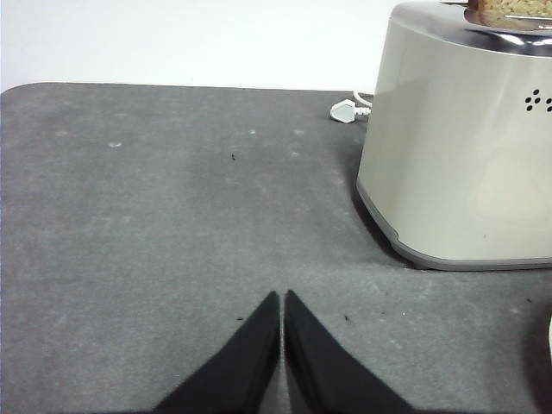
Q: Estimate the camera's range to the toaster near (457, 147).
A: 25.5 centimetres
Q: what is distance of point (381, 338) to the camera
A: 26.3 centimetres
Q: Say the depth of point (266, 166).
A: 46.1 centimetres
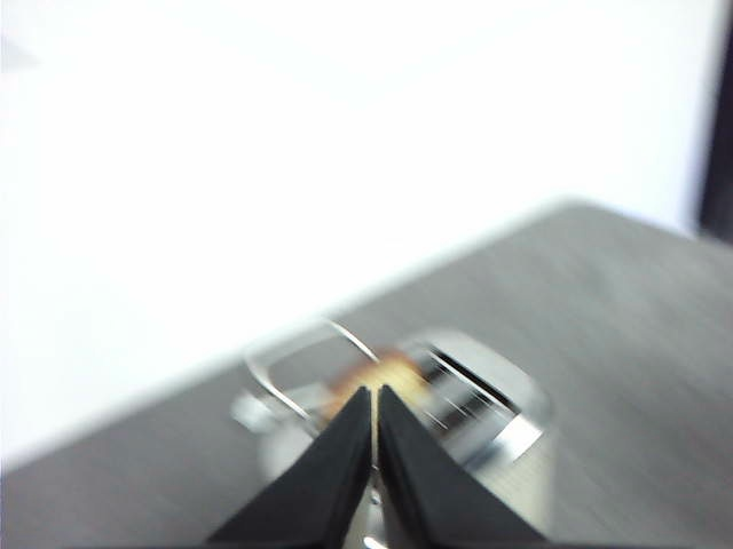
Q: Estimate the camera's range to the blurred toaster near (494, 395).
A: 48.1 centimetres
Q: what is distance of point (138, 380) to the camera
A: 77.5 centimetres
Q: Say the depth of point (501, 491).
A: 44.3 centimetres
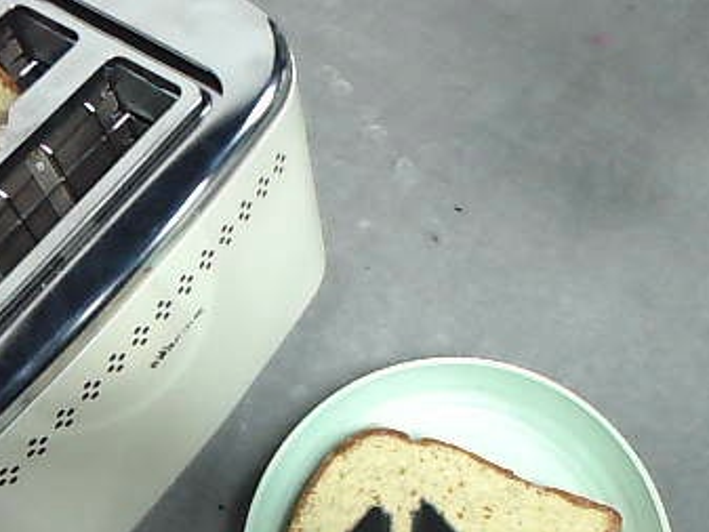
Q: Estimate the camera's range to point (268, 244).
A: 43.0 centimetres
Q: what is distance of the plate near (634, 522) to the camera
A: 46.0 centimetres
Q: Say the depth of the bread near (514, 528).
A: 45.2 centimetres
